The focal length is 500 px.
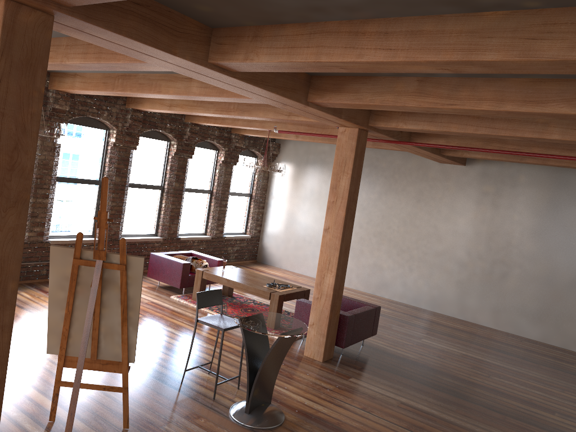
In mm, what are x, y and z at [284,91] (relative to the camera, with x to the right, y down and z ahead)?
(-35, -966, 4766)

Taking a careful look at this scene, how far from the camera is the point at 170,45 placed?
11.7 ft

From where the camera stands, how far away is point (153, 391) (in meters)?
5.01

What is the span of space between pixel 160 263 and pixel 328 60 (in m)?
6.48

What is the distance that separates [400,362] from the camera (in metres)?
6.96

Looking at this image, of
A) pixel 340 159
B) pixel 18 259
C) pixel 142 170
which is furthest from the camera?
pixel 142 170

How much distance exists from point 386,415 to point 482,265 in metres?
5.51

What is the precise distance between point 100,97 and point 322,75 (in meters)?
5.12

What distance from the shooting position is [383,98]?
4.62 meters

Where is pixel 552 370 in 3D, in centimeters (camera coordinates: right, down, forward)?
(406, 272, 764)

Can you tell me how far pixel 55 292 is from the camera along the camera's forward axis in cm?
385

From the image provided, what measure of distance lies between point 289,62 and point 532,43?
1.55 metres

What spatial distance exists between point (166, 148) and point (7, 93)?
24.6ft

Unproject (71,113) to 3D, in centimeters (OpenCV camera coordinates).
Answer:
(-357, -130, 822)

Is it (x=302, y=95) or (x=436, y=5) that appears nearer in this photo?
(x=436, y=5)

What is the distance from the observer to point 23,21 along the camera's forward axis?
9.34ft

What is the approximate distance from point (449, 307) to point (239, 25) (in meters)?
8.30

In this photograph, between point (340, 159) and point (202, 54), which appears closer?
point (202, 54)

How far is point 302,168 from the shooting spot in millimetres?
12410

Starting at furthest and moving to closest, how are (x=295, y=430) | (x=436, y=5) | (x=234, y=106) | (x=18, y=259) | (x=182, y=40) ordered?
1. (x=234, y=106)
2. (x=295, y=430)
3. (x=182, y=40)
4. (x=18, y=259)
5. (x=436, y=5)

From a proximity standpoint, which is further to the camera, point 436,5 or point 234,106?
point 234,106

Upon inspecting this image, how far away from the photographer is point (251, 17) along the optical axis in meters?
3.46

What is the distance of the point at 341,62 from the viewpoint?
3.25 m
